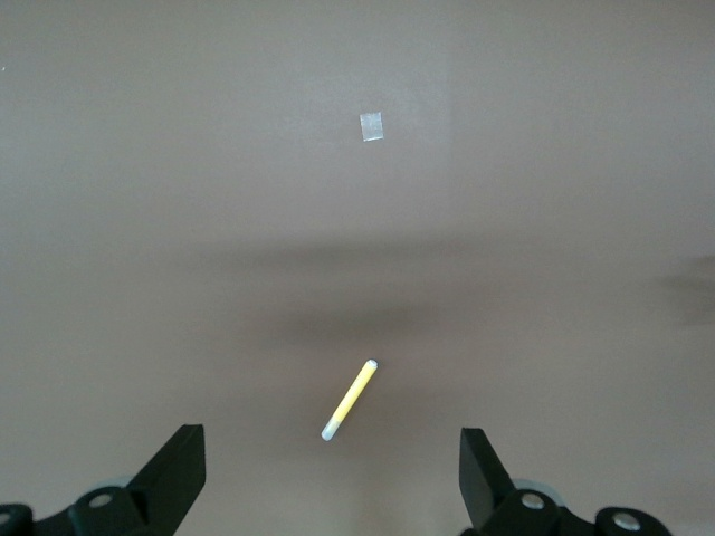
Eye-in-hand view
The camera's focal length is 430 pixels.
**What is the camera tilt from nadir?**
13°.

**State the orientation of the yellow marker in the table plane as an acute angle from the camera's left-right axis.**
60°.

